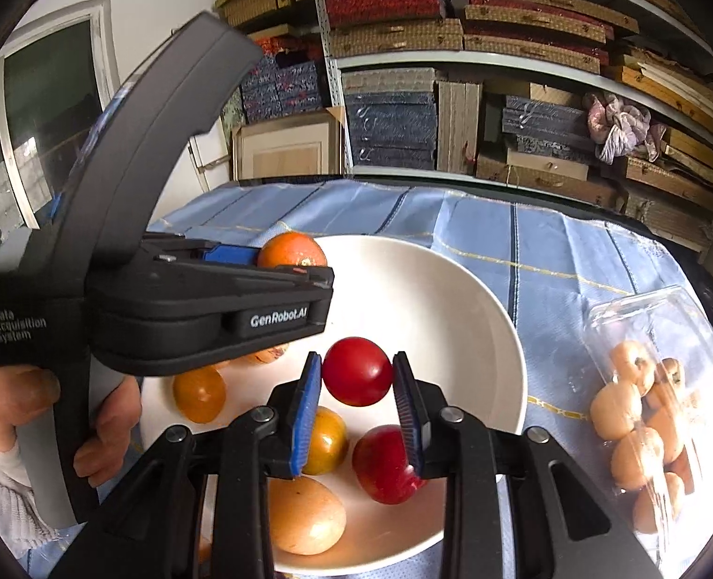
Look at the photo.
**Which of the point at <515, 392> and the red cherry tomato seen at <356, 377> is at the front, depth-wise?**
Looks like the red cherry tomato seen at <356, 377>.

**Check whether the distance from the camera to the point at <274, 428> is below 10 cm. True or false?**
True.

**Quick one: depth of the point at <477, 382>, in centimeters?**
Close to 16.0 cm.

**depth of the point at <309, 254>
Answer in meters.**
About 0.174 m from the camera.

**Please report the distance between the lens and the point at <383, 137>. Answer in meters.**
The point at <383, 137> sits about 1.115 m away.

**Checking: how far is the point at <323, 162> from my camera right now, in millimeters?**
It's 1165 mm away.

